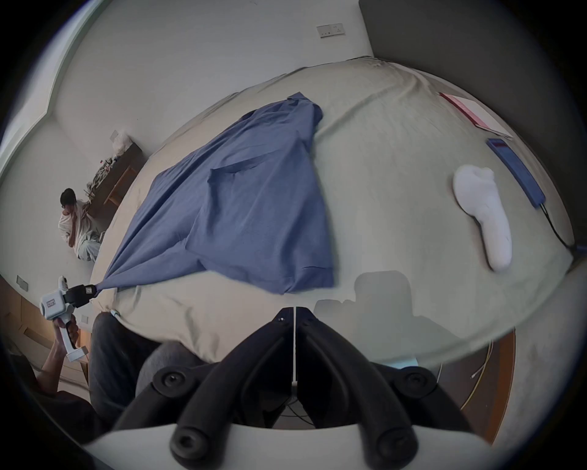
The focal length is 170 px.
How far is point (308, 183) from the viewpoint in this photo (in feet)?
0.702

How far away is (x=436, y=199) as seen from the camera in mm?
158

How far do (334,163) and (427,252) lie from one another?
17.4 centimetres

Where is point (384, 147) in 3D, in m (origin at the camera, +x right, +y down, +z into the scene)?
(0.139, -0.135, 0.222)

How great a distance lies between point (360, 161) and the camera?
22.3 cm

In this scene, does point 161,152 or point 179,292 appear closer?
point 179,292

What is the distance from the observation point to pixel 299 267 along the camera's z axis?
0.163 meters

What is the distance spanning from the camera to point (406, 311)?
0.124 metres

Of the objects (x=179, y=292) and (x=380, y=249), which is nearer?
(x=380, y=249)

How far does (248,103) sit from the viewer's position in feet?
2.029

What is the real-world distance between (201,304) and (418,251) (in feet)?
0.853

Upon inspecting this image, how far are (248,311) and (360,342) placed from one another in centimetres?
11.7

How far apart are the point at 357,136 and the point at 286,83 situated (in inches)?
28.19

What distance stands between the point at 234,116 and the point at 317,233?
0.667 meters

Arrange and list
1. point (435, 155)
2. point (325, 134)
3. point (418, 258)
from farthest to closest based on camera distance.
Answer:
1. point (325, 134)
2. point (435, 155)
3. point (418, 258)

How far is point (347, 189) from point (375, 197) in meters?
0.037

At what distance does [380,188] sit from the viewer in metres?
0.192

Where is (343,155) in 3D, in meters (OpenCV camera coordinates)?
(0.076, -0.121, 0.240)

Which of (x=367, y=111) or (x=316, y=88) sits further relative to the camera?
(x=316, y=88)

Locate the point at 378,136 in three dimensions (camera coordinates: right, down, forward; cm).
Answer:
(14.2, -16.4, 23.7)

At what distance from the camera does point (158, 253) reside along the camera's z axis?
10.81 inches

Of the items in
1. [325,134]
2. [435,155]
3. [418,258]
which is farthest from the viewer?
[325,134]

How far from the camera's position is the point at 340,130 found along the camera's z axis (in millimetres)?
277
